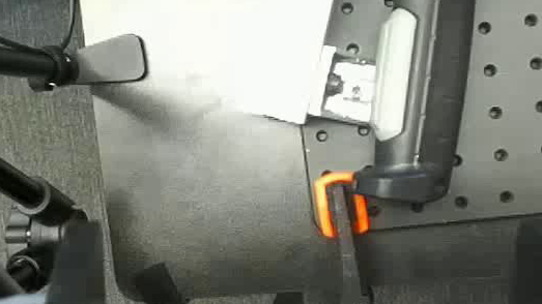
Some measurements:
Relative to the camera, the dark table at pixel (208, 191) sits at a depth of 20.3 in.
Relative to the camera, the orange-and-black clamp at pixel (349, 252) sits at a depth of 18.9 in.
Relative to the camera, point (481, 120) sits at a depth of 18.9 in.
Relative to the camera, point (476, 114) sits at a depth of 19.0 in.
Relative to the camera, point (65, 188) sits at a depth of 52.1 in.
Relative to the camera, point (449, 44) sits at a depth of 17.7 in.
